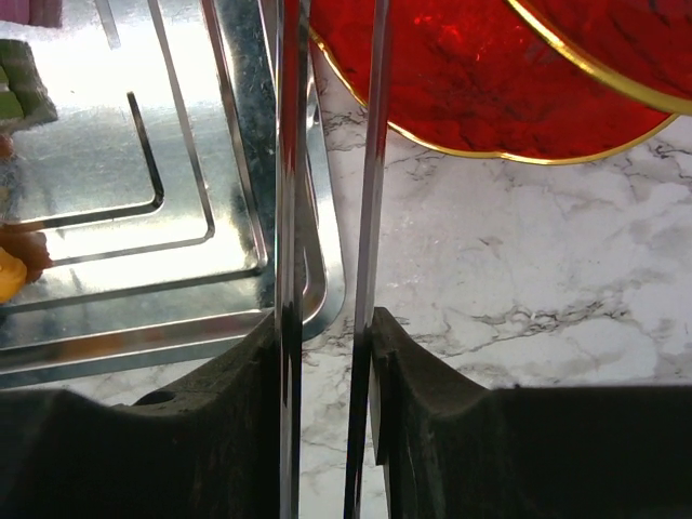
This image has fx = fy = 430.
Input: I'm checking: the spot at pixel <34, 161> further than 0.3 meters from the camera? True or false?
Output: false
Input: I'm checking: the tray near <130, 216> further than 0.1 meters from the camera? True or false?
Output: true
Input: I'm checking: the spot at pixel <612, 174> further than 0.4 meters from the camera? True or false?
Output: false
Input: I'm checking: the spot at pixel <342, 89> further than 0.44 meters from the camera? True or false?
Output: false
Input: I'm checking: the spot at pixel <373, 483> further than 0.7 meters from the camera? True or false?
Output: false
